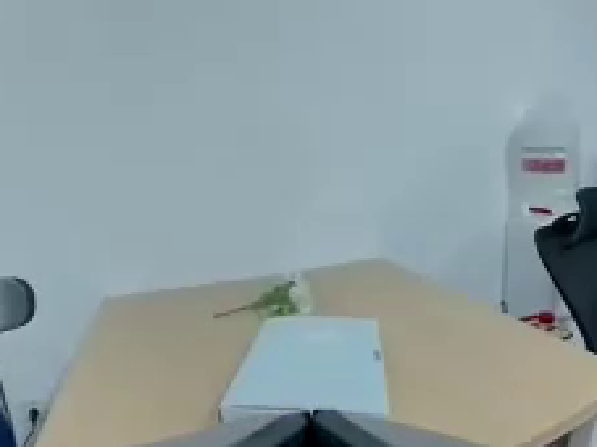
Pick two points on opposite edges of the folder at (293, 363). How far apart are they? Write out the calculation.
True span ~ 23.6 cm
Edge pixels: (239, 364), (381, 362)
Apparent span = sqrt((381 - 239)**2 + (364 - 362)**2) = 142 px
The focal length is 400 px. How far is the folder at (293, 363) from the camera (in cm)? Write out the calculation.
Depth = focal length * true span / apparent span = 400 * 23.6 / 142 = 66.5 cm
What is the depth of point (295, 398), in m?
0.53
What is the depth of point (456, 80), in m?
1.47
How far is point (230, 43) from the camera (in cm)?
119.6
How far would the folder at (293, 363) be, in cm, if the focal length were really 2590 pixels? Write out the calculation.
Depth = focal length * true span / apparent span = 2590 * 23.6 / 142 = 430.5 cm
